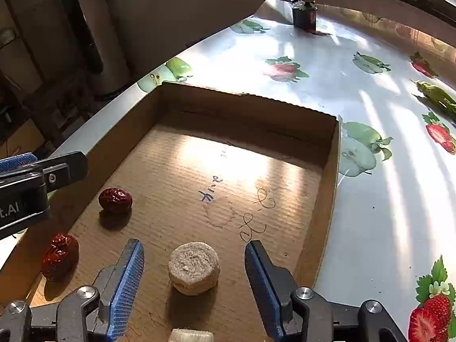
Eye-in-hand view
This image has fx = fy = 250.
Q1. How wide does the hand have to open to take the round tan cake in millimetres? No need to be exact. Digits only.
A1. 31

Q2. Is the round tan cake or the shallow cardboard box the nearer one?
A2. round tan cake

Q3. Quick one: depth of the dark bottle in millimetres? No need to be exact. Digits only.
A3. 395

